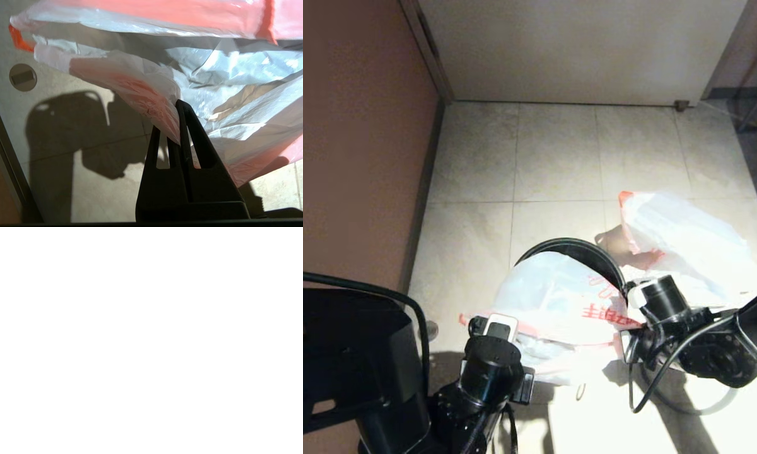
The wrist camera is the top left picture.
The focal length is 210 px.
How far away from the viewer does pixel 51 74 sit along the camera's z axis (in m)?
0.45

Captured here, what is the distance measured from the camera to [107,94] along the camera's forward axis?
0.45 m

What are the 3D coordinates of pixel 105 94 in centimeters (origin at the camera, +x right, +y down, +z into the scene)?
(-10.0, -4.1, 45.3)

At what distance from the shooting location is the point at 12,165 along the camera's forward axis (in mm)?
473

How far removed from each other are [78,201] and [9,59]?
0.36 metres

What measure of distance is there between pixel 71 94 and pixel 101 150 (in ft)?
0.47

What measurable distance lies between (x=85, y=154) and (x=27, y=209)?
193 millimetres

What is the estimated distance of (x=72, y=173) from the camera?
19.21 inches

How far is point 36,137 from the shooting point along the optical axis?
479 mm

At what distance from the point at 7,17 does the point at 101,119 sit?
29.3 centimetres

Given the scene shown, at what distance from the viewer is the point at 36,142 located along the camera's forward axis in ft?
1.58

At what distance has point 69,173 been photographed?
1.602ft

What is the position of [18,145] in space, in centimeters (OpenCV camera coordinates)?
(-31.5, 7.6, 48.5)

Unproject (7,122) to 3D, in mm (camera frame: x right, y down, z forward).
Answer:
(-334, 21, 476)

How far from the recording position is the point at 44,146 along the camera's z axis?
1.578ft

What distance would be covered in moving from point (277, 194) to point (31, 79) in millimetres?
630

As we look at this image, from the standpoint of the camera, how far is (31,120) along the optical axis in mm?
472

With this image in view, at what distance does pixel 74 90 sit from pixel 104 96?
0.220 feet
